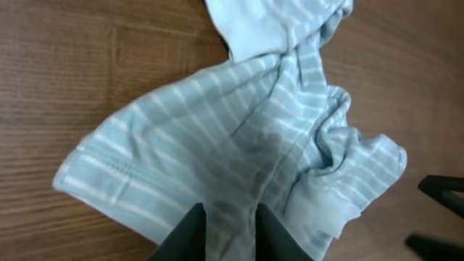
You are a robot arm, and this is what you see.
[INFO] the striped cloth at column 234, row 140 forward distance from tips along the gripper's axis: 6.3 cm
